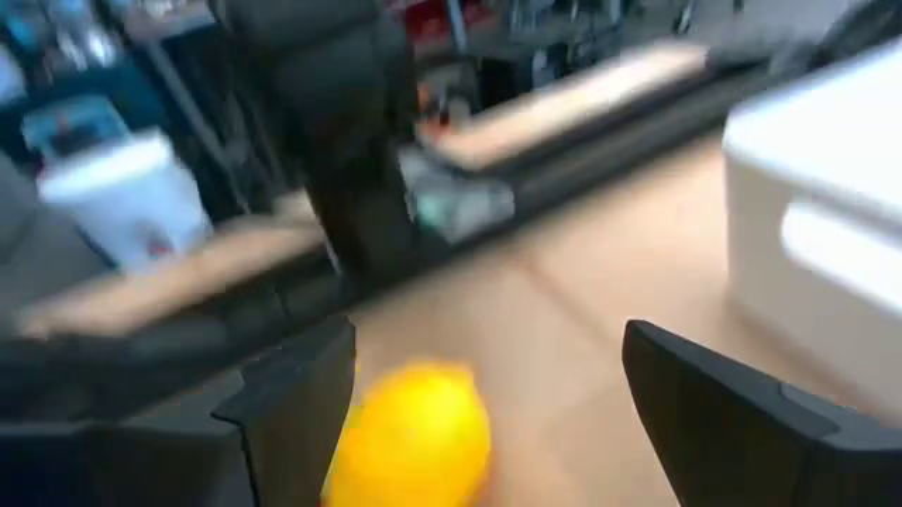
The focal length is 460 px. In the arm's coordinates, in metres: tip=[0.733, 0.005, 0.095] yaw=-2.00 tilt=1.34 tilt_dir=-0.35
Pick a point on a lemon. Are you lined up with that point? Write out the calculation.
Lemon: at (416, 430)
Going straight down, the gripper lands at: (562, 502)
Error right in the picture ≈ -0.037 m
Error up in the picture ≈ 0.007 m
Picture right, in the arm's axes = (cos(yaw), sin(yaw)) = (cos(-2.00), sin(-2.00)) = (-0.416, -0.909)
Picture up, in the arm's axes = (-sin(yaw), cos(yaw)) = (0.909, -0.416)
Move = error right × picture right + error up × picture up = -0.037 × (-0.416, -0.909) + 0.007 × (0.909, -0.416) = (0.022, 0.031) m
Goal = tip + move = (0.733, 0.005) + (0.022, 0.031) = (0.755, 0.036) m
Length of the move = √(0.022² + 0.031²) = 0.038 m
Lined up (within 0.02 m)? 0.038 ≥ 0.02, so no
